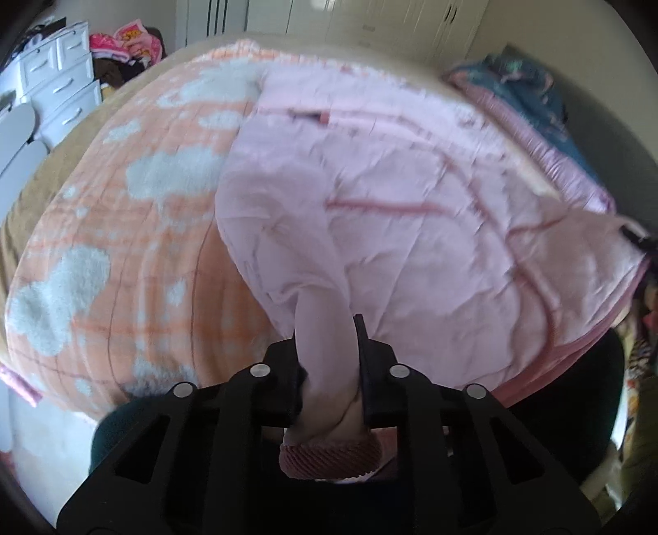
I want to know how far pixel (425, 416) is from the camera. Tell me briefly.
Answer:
Somewhere near 5.6 centimetres.
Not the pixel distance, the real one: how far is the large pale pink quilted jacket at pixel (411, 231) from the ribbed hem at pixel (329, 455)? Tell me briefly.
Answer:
~17.9 centimetres
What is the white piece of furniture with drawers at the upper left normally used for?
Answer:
Storing clothes and other belongings
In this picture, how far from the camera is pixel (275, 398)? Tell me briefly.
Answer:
Approximately 6.8 centimetres.
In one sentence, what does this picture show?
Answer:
It shows my black gripper at the sleeve of a pale pink quilted jacket lying on a patterned blanket on a bed.
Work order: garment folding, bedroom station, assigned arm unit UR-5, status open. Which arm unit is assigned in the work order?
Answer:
UR-5
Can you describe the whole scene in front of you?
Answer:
A pale pink quilted jacket is spread out on a bed, with one sleeve reaching toward my black gripper. Under it is an orange and white blanket with fluffy cloud-like patches. White drawers stand at the upper left, white cupboards are at the back, and more folded fabric lies at the upper right.
